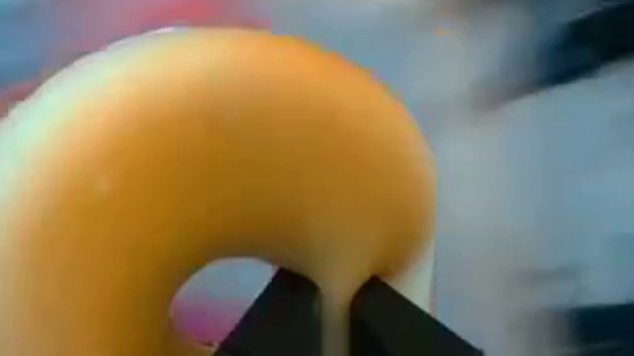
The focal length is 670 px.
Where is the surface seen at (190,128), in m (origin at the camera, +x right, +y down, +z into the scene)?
(-0.017, -0.007, 0.088)

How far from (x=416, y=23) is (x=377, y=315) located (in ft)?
1.316

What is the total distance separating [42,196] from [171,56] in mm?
25

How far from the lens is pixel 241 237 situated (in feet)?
0.313

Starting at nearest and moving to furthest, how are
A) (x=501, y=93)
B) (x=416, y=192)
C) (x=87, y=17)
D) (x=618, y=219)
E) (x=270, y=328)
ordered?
(x=270, y=328) < (x=416, y=192) < (x=87, y=17) < (x=501, y=93) < (x=618, y=219)

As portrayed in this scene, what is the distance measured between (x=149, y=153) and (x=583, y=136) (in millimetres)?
559

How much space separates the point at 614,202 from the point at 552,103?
108 millimetres

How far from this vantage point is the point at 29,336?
0.086m

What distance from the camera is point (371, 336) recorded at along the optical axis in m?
0.083

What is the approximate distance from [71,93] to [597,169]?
0.571 metres

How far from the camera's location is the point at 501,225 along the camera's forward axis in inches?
18.48

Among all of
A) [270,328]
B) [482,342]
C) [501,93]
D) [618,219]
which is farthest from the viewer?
[618,219]

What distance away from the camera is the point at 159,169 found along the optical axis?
3.46 inches

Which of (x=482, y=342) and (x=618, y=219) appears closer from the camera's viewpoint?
(x=482, y=342)

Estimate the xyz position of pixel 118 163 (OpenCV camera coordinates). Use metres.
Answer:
(-0.026, -0.002, 0.086)

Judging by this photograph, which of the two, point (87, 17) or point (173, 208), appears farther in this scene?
point (87, 17)

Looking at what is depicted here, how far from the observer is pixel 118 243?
8.9cm

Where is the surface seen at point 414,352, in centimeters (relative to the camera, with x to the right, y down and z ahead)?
(1.1, 2.0, 7.6)

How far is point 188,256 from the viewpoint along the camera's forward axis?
0.311 ft

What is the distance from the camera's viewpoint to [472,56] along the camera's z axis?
500mm

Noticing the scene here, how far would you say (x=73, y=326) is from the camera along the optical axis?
88mm

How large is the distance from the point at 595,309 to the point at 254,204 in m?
0.497

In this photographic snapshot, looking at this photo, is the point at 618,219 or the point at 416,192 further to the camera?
the point at 618,219
